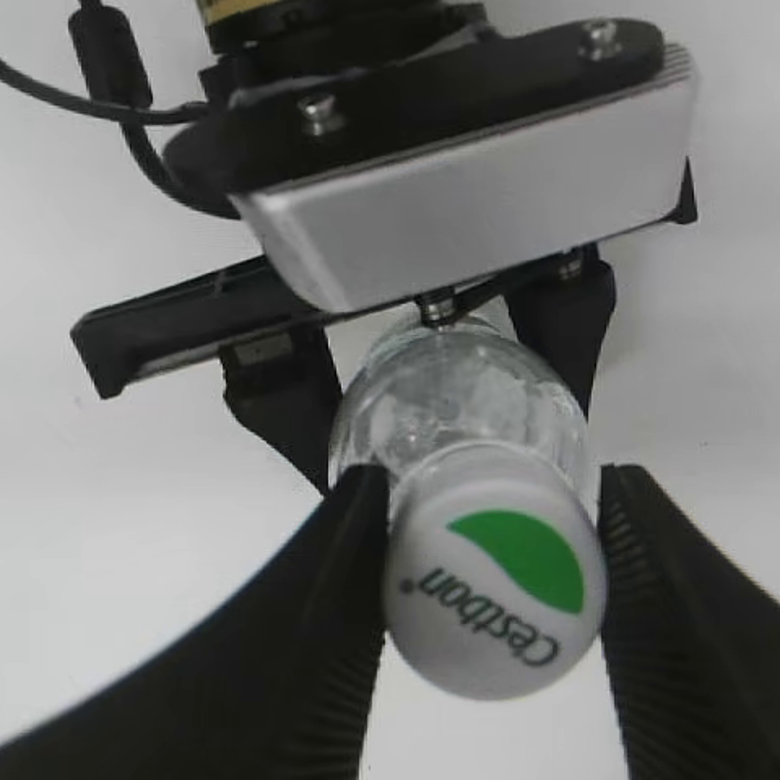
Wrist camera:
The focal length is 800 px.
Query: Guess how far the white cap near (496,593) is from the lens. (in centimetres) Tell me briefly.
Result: Maybe 10.8cm.
